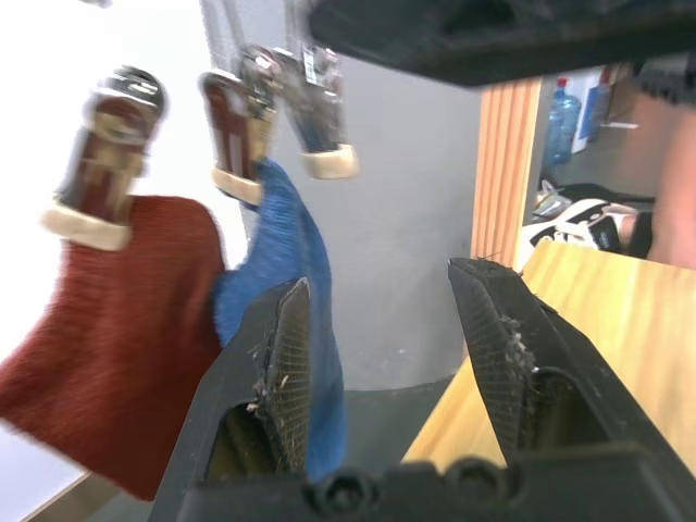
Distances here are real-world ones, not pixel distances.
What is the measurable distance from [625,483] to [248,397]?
0.167ft

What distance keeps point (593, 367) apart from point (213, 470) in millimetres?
57

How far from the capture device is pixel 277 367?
2.90 inches

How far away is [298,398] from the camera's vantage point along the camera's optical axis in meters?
0.084

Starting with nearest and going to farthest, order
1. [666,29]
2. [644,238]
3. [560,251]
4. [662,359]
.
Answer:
[666,29]
[662,359]
[560,251]
[644,238]

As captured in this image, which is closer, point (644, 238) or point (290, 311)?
point (290, 311)

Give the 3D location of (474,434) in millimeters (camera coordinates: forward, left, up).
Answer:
(267, -70, -109)

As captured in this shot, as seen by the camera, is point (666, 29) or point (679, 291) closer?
point (666, 29)

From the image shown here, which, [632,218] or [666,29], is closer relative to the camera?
[666,29]

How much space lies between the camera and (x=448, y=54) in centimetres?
7.2

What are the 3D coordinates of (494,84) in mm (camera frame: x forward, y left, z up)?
(78, -24, 30)

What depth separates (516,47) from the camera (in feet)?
0.230

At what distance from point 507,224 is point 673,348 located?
144mm

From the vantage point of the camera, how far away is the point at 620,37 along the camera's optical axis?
0.067 meters

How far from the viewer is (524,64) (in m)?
0.072

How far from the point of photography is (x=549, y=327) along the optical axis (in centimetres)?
7.2

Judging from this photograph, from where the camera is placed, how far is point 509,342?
7.1 centimetres

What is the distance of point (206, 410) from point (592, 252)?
1.398 ft

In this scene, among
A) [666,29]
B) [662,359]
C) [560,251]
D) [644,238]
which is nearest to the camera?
[666,29]

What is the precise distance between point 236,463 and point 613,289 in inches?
14.79

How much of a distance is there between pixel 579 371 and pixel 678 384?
11.11 inches

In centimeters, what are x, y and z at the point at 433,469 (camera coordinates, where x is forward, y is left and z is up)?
(5.8, -1.0, -2.8)

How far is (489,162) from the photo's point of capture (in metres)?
0.378
